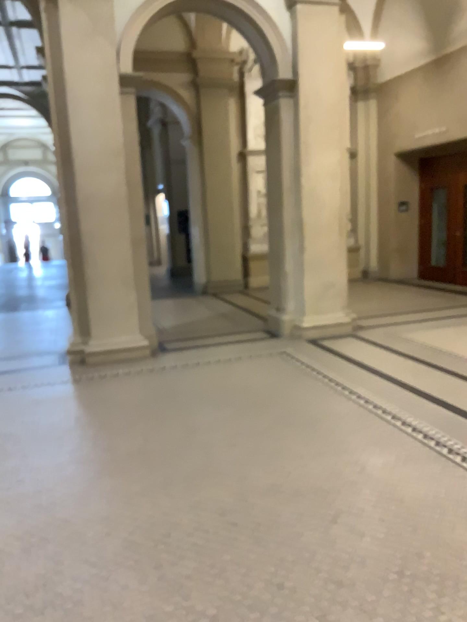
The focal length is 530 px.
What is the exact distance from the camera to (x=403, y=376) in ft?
15.9

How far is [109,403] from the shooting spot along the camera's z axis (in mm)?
4562

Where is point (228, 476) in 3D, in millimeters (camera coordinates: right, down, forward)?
(-23, 1050, 3217)

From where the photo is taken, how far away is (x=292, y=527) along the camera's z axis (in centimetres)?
266

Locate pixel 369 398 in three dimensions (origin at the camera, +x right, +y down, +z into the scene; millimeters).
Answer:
(1141, 785, 4387)

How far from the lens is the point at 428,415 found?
397 centimetres

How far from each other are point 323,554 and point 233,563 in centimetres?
42

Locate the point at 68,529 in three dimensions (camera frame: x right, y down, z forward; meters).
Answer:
(-0.85, 1.16, 2.72)

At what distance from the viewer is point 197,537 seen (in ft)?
8.59

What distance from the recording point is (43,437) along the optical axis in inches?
154

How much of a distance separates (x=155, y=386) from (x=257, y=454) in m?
1.72

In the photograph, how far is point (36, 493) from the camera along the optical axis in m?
3.10

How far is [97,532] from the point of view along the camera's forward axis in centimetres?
269

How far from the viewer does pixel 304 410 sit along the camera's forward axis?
13.8 ft

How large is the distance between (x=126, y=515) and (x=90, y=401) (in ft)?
6.42

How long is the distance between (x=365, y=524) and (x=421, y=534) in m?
0.27

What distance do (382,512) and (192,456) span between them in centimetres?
129
